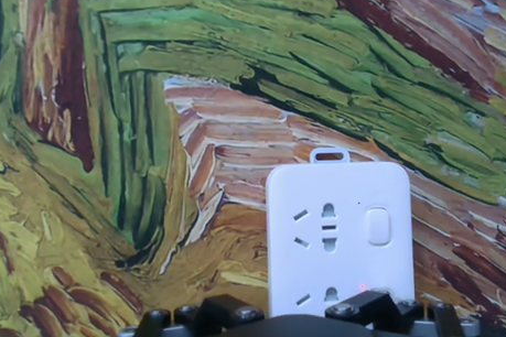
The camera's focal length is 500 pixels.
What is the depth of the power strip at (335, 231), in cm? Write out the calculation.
Physical span ~ 7.1 cm
Endpoints: (268, 233), (410, 229)
Apparent span = sqrt((410 - 268)**2 + (233 - 229)**2) = 142 px
Depth = focal length * physical span / apparent span = 500 * 7.1 / 142 = 25.0 cm
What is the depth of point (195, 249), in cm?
26.2
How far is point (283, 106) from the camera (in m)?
0.270
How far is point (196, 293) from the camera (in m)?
0.262
